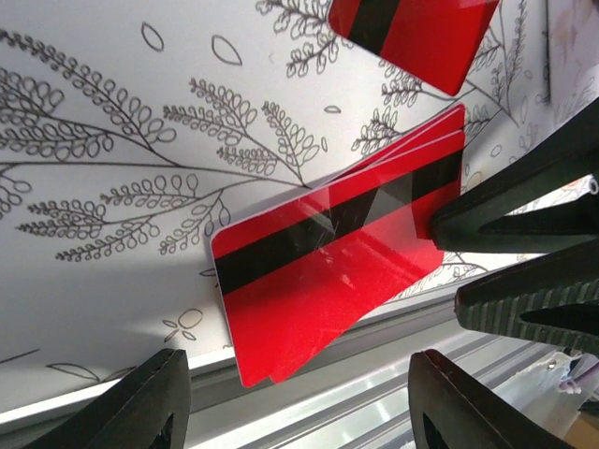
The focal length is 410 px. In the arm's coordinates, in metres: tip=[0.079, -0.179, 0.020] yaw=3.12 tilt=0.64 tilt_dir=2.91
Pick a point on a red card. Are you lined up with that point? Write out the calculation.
Red card: at (314, 261)
Where the gripper would land, going straight down: (260, 324)
Error right in the picture ≈ 0.019 m
Error up in the picture ≈ 0.012 m
Picture right, in the arm's axes = (cos(yaw), sin(yaw)) = (cos(3.12), sin(3.12)) = (-1.000, 0.022)
Picture up, in the arm's axes = (-sin(yaw), cos(yaw)) = (-0.022, -1.000)
Move = error right × picture right + error up × picture up = 0.019 × (-1.000, 0.022) + 0.012 × (-0.022, -1.000) = (-0.019, -0.012) m
Goal = tip + move = (0.079, -0.179) + (-0.019, -0.012) = (0.060, -0.191) m
Distance to move = √((-0.019)² + (-0.012)²) = 0.022 m
Lined up (within 0.02 m)? 0.022 ≥ 0.02, so no
